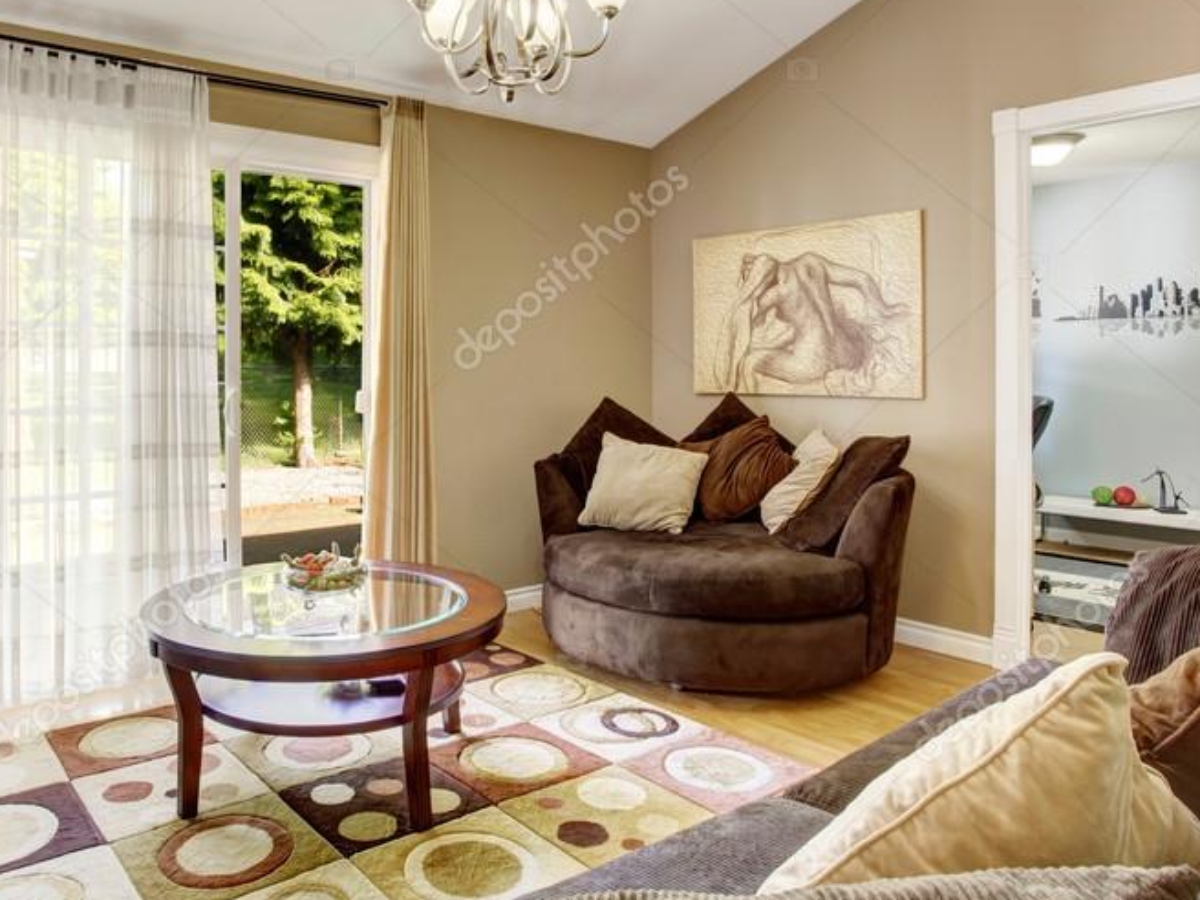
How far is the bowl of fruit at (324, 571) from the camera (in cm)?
287.0
